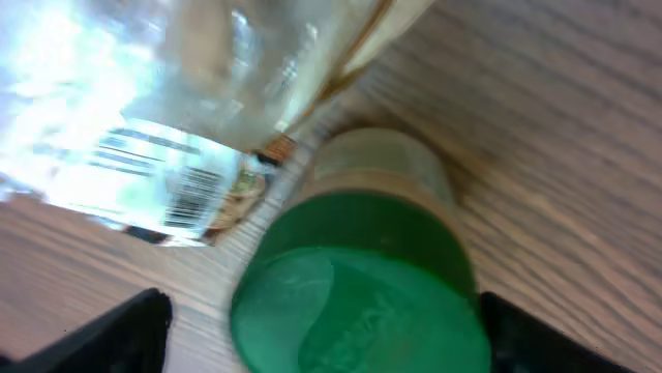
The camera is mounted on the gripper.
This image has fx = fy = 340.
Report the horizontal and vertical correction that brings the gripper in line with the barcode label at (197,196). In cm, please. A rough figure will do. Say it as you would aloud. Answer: Left by five centimetres and up by two centimetres.
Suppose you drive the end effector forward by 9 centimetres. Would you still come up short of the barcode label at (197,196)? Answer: No.
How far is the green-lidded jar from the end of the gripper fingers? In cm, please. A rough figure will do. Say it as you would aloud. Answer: Two centimetres.
